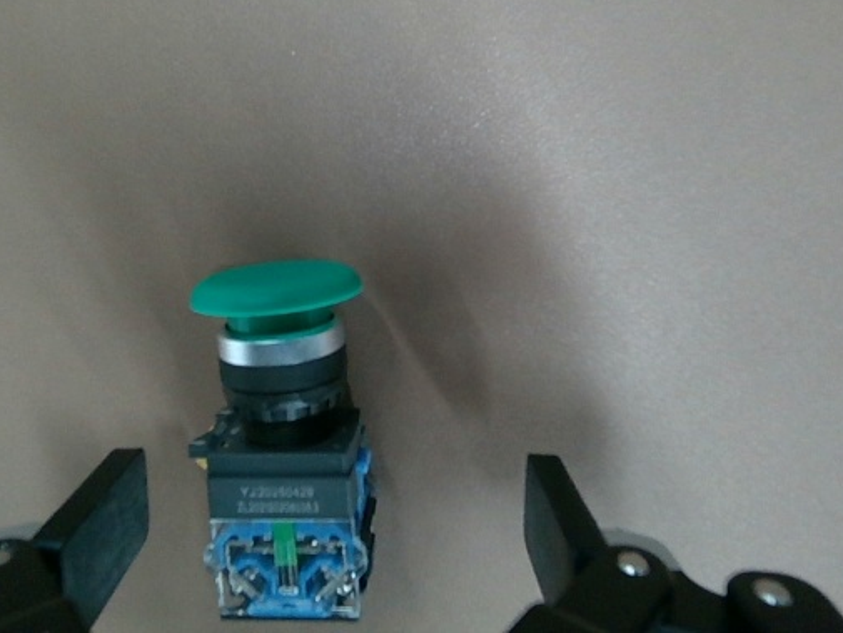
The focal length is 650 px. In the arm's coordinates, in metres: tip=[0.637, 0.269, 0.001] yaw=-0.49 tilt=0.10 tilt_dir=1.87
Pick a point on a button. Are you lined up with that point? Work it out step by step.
Button: at (277, 450)
Where the gripper would land: (342, 470)
Gap right in the picture ≈ -0.010 m
Gap up in the picture ≈ 0.015 m
Picture right, in the arm's axes = (cos(yaw), sin(yaw)) = (cos(-0.49), sin(-0.49)) = (0.882, -0.471)
Picture up, in the arm's axes = (-sin(yaw), cos(yaw)) = (0.471, 0.882)
Move = gap right × picture right + gap up × picture up = -0.010 × (0.882, -0.471) + 0.015 × (0.471, 0.882) = (-0.002, 0.018) m
Goal = tip + move = (0.637, 0.269) + (-0.002, 0.018) = (0.635, 0.287) m
Length of the move = √((-0.002)² + 0.018²) = 0.018 m
Lined up (within 0.02 m)? 0.018 < 0.02, so yes
